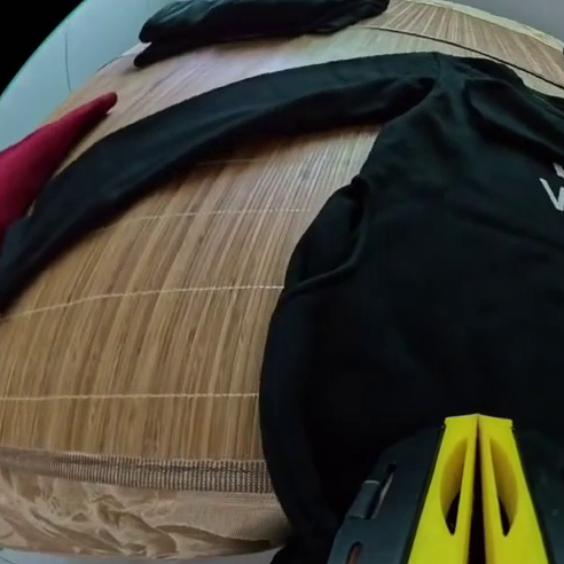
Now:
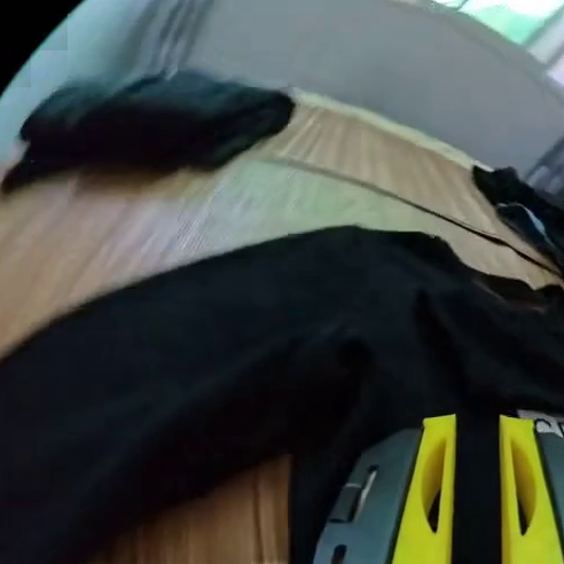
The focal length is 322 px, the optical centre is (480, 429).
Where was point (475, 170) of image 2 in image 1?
out of view
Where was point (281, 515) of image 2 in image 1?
[366, 157]
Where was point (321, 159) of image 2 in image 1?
[416, 29]
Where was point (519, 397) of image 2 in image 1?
[556, 151]
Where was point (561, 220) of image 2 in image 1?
out of view
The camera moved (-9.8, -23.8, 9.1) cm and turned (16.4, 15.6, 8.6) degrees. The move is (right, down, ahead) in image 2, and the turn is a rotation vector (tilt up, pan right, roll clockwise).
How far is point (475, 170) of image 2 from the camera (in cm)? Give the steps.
Match in image 1: out of view, so can't triangulate
Estimated depth: about 107.1 cm
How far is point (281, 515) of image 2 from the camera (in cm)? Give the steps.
Match in image 1: (366, 157)
Lens distortion: too large to triangulate
Estimated depth: about 18.5 cm
